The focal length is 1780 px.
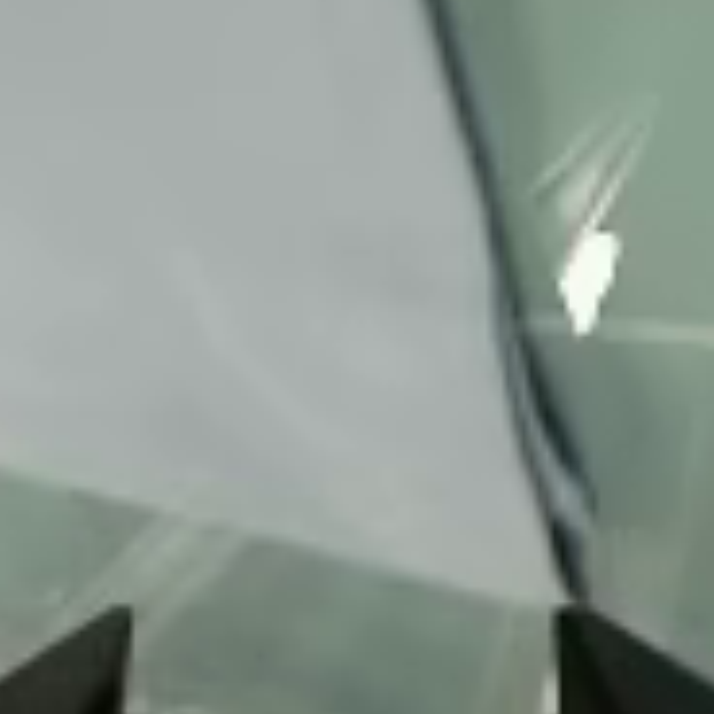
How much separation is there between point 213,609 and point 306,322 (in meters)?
0.096

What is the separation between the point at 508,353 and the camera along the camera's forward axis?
0.251m

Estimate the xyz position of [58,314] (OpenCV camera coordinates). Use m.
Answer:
(-0.052, -0.007, 0.310)

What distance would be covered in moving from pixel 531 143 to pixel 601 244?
1.6 cm

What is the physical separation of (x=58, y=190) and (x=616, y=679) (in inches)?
5.80

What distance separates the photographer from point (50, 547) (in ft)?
1.213

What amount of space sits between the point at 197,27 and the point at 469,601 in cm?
11.1

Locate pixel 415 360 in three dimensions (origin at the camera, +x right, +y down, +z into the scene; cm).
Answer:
(0.9, 0.1, 26.4)

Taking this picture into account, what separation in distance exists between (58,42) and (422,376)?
0.074 meters

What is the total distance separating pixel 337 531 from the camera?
0.308m

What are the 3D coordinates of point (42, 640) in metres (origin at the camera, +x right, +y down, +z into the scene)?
(-0.071, 0.064, 0.401)

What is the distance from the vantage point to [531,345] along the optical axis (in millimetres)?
249

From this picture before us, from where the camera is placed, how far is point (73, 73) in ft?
0.877

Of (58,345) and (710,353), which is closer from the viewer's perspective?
(710,353)

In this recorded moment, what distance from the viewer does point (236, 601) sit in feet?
1.125

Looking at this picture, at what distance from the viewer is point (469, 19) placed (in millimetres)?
219

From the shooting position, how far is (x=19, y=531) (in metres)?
0.372

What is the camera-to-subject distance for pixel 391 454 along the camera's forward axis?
11.18 inches
